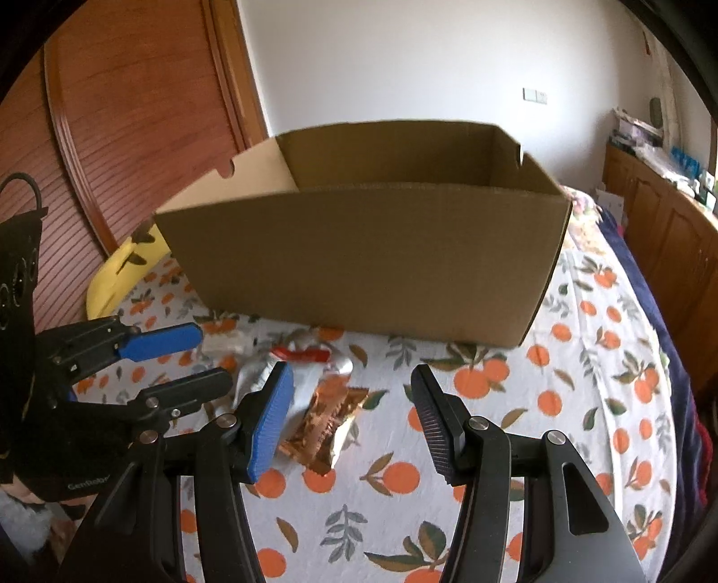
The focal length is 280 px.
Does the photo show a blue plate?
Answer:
No.
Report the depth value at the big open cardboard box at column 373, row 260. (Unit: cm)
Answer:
15.6 centimetres.
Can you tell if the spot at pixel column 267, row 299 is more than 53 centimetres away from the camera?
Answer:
No.
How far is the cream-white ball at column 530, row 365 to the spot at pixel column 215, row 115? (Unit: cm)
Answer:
Not in this picture.
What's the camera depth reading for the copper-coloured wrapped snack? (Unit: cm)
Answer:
14.9 centimetres.
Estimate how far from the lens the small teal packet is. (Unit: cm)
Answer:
No small teal packet visible.
